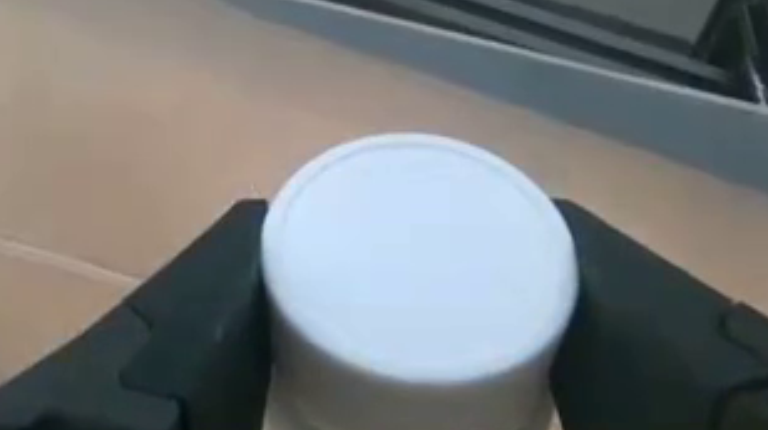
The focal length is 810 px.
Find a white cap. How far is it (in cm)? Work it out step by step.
Position in the image: (421, 274)
Endpoints: (272, 298), (572, 298)
Size in the image = 572 − 272 = 300 px
True size ≈ 3.2 cm
Depth = focal length × true size ÷ size in the image = 810 × 3.2 ÷ 300 = 8.6 cm
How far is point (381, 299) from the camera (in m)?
0.084
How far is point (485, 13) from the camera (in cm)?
24.1
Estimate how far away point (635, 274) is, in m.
0.080
